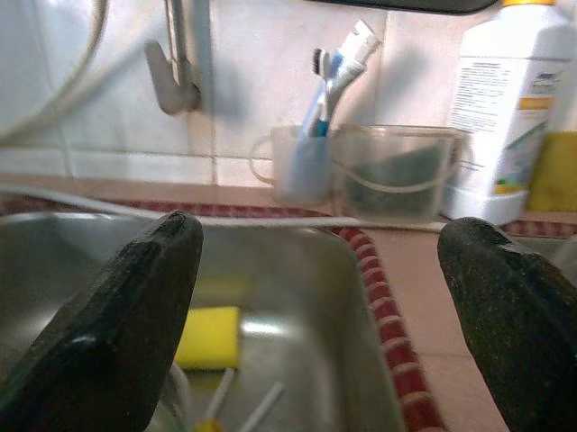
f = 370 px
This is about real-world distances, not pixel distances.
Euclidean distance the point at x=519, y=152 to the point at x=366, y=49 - 6.8 inches
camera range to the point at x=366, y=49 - 12.5 inches
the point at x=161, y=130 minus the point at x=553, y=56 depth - 4.9 inches
